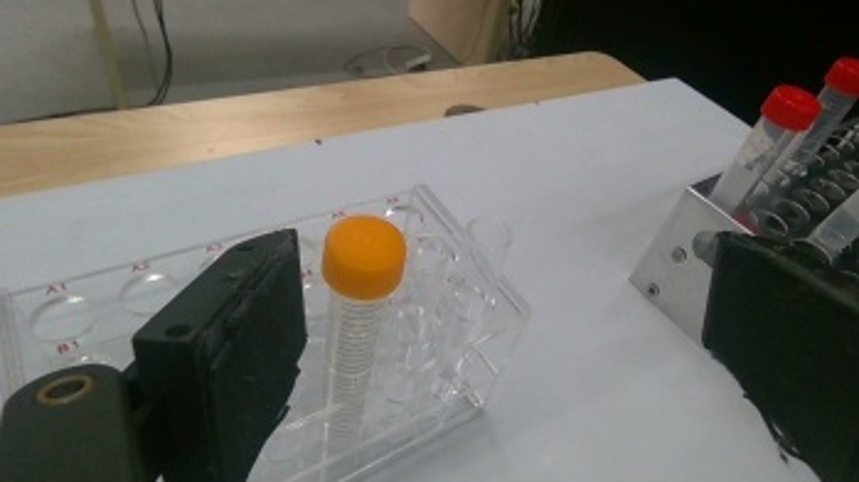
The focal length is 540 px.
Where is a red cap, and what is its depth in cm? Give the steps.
Position in the image: (788, 106)
Opposite edges: (772, 94), (811, 120)
Span in pixels = sqrt((811 - 772)^2 + (120 - 94)^2) = 47 px
Actual span: about 1.9 cm
Distance = focal length * actual span / span in pixels = 540 * 1.9 / 47 = 21.8 cm
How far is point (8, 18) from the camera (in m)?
1.68
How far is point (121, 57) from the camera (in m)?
1.61
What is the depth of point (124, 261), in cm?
26.5
